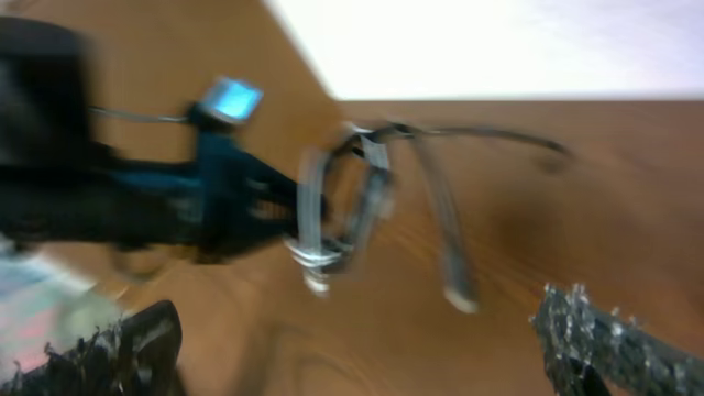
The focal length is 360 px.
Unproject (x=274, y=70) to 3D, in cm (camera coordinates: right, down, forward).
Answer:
(-20.5, -34.5, 98.1)

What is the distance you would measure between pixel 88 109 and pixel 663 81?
620mm

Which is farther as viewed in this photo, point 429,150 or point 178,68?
point 178,68

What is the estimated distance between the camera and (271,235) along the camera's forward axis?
241 mm

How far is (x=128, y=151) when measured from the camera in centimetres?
82.5

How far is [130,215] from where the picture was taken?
21.0cm

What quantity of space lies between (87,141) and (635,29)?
1.914 feet

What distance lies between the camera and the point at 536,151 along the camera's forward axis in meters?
0.53

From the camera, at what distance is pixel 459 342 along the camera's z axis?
39.8cm

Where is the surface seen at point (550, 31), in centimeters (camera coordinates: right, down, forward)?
(29.2, -23.9, 51.2)

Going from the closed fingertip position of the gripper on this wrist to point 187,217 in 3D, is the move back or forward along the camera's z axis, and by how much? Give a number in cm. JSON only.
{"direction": "forward", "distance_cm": 12.6}

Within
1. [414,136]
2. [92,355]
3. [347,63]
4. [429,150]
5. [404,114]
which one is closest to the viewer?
[92,355]

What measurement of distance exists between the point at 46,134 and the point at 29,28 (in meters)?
0.05

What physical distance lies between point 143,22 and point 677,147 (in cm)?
97.7

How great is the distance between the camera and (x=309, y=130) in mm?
1043

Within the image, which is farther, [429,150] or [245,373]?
[429,150]

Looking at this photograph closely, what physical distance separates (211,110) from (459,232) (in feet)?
1.22

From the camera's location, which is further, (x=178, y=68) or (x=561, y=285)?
(x=178, y=68)

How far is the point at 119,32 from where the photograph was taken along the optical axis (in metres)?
0.77

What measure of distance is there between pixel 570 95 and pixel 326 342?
53.6 centimetres

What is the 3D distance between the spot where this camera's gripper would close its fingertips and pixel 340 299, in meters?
0.46

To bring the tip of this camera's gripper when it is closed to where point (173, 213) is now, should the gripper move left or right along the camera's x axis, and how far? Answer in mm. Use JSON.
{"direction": "left", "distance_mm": 107}

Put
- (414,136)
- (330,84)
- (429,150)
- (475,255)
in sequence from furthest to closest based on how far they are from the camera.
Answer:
1. (330,84)
2. (414,136)
3. (429,150)
4. (475,255)

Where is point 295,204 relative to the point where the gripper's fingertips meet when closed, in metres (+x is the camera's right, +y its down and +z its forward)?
(-0.039, -0.029, 0.169)

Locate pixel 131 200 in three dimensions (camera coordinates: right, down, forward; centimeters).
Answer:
(-12.8, 0.3, 21.0)

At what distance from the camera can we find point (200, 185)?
0.733 feet

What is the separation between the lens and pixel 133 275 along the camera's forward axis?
36.10 inches
